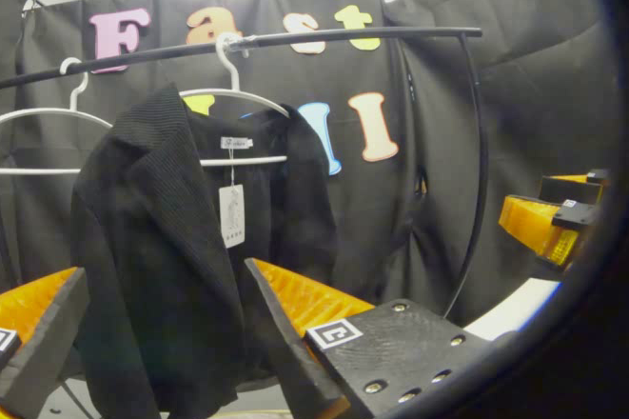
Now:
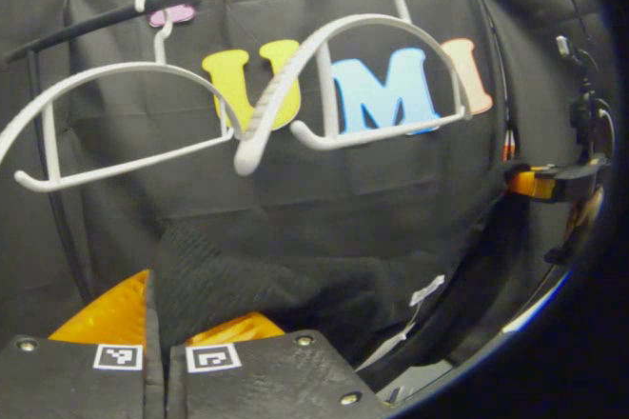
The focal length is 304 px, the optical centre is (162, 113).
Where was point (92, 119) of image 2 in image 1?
[30, 149]
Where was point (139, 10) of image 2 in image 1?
[62, 73]
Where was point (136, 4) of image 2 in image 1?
[60, 68]
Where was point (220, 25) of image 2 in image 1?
[150, 76]
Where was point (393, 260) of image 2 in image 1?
hidden
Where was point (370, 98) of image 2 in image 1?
hidden
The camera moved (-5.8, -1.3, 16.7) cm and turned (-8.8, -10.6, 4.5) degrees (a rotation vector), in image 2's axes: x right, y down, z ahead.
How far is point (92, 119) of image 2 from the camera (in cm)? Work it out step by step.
Match in image 1: (30, 149)
Lens distortion: too large to triangulate
Estimated depth ≈ 106.6 cm
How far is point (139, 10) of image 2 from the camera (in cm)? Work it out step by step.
Match in image 1: (62, 73)
Lens distortion: too large to triangulate
Estimated depth ≈ 30.5 cm
